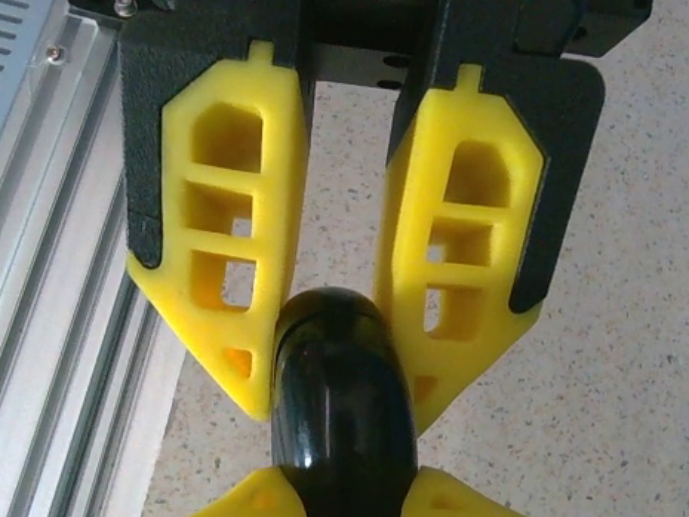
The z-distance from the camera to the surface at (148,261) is 9.3 centimetres.
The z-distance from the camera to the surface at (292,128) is 8.9 centimetres.
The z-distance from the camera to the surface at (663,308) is 35.5 centimetres.
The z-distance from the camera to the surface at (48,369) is 29.6 centimetres.
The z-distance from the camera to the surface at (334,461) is 7.9 centimetres.
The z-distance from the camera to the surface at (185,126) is 8.8 centimetres.
